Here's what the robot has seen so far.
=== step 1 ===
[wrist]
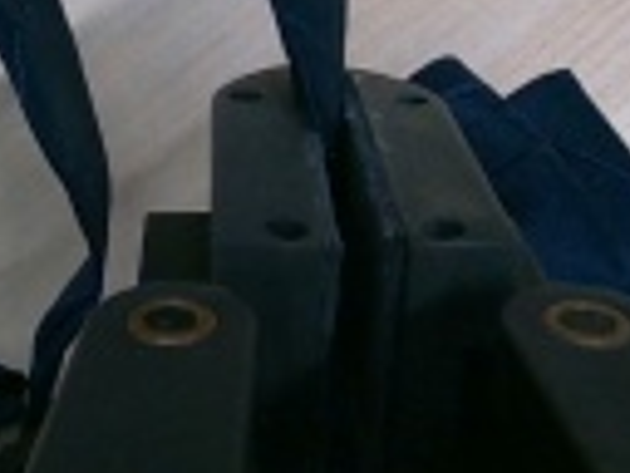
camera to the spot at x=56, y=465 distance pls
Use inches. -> 2.5
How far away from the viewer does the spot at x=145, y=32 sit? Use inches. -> 5.9
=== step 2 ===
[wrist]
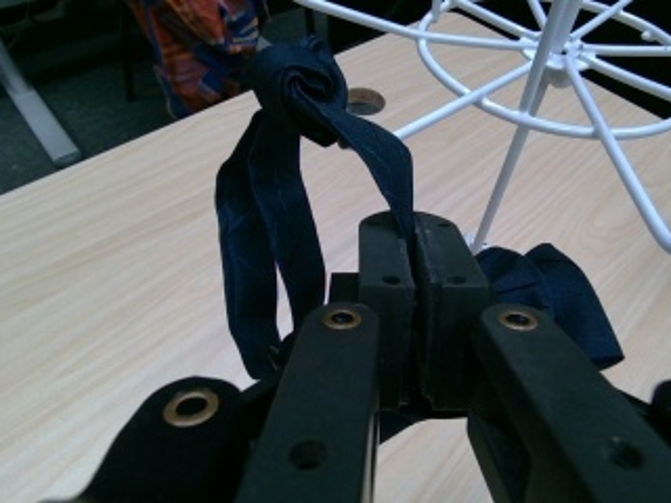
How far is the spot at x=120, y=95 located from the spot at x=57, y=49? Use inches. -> 15.1
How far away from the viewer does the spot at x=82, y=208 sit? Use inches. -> 14.7
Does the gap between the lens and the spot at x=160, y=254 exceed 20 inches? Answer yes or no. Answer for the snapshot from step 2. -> No
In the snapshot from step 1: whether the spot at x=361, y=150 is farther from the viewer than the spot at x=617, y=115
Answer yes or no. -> No
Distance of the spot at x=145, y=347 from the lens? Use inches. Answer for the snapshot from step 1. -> 2.9
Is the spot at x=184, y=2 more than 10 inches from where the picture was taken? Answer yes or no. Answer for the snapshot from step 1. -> No
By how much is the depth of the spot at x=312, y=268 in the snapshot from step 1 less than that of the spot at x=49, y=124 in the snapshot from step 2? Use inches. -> 51.0
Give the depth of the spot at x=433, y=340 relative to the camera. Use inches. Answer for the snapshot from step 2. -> 3.3
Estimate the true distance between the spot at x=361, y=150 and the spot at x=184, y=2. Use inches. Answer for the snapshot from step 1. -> 2.5
